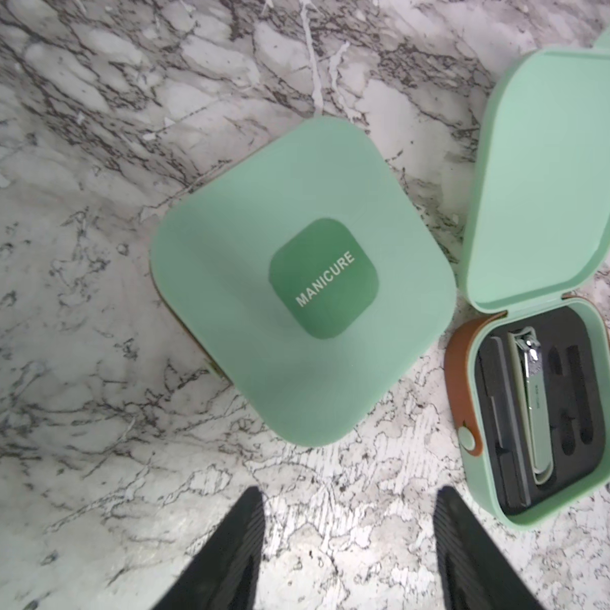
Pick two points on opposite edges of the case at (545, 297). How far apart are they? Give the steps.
Physical span ≈ 20.8 cm
Edge pixels: (519, 527), (575, 48)
Span in the image = √((575 - 519)² + (527 - 48)²) = 482 px
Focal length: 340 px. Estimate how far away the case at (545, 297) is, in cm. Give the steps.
Distance = focal length · physical span / span in the image = 340 · 20.8 / 482 = 14.7 cm
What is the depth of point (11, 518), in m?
0.12
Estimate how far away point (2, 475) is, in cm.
12.1
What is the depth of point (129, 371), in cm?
13.6
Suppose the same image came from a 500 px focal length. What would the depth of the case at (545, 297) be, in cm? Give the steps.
Distance = focal length · physical span / span in the image = 500 · 20.8 / 482 = 21.6 cm
